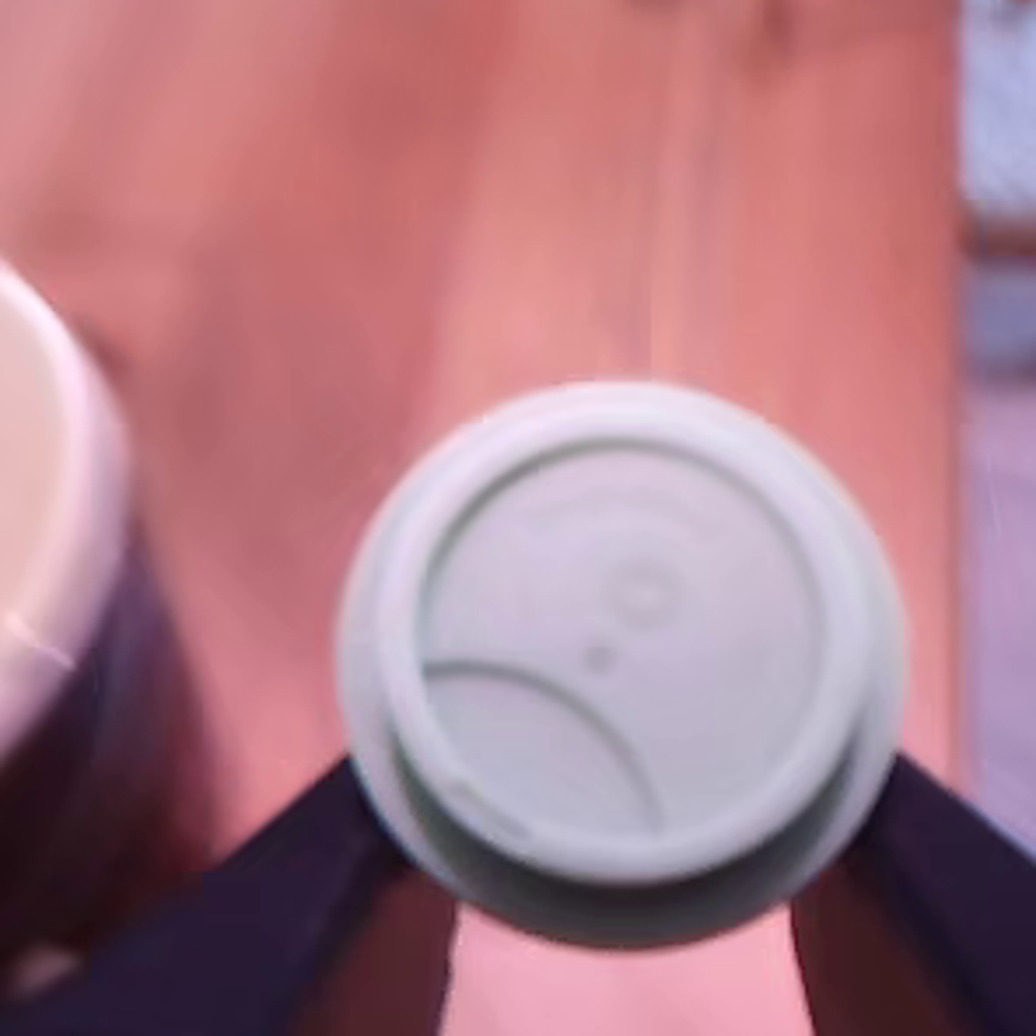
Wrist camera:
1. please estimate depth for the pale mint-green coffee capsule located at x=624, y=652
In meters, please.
roughly 0.097 meters
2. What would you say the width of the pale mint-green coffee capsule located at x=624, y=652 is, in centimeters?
roughly 3.5 centimeters
